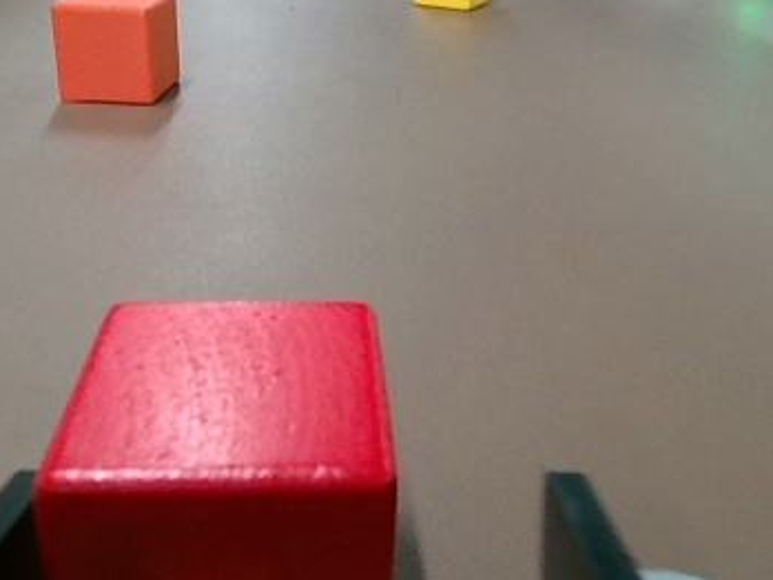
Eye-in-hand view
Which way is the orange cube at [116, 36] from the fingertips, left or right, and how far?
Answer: Left: 10.8 centimetres
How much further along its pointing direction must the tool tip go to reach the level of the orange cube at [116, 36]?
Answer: About 26.6 centimetres
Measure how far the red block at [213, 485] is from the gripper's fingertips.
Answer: About 5.7 centimetres
